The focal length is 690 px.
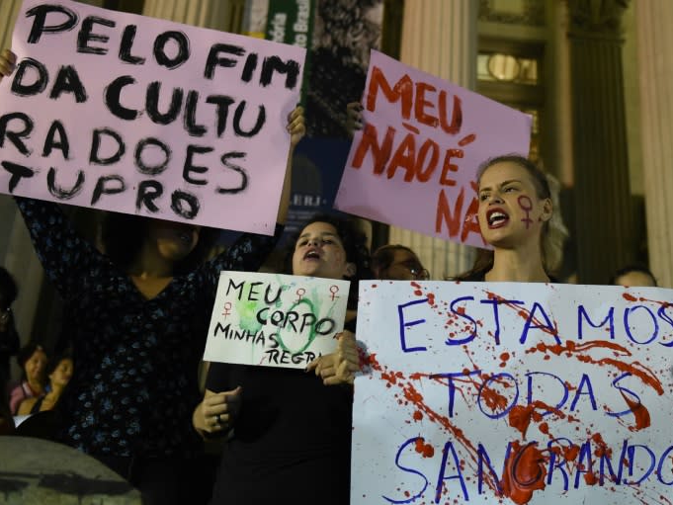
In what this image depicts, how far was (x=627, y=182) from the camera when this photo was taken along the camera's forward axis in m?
14.5

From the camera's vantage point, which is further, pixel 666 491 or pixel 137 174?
pixel 137 174

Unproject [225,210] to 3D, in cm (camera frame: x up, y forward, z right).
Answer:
(17, 283, -45)

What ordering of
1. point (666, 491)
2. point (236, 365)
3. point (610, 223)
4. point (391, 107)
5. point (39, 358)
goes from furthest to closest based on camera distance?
point (610, 223), point (39, 358), point (391, 107), point (236, 365), point (666, 491)

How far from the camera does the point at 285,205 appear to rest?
2972 millimetres

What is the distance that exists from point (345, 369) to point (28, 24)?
7.15 ft

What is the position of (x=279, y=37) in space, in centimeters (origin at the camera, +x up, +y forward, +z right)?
(336, 1083, -89)

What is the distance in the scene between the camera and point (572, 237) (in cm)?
1428

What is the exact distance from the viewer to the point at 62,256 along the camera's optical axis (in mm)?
2692

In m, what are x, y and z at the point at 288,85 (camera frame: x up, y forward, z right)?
(0.73, 3.02, -0.21)

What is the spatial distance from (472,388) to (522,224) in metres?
0.69

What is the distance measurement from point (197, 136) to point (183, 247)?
0.47m

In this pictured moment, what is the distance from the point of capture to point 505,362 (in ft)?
6.76

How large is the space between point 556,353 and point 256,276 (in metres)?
1.15

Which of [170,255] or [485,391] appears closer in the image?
[485,391]

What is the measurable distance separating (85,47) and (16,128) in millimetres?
483

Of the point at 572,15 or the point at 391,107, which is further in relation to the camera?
the point at 572,15

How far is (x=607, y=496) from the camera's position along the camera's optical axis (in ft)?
6.28

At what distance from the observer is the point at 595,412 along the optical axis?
2.00m

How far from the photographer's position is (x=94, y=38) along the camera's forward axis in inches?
121

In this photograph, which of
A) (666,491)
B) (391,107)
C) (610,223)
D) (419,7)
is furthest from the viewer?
(610,223)

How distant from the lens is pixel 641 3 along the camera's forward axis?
425 inches

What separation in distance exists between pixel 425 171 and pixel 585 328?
205 cm
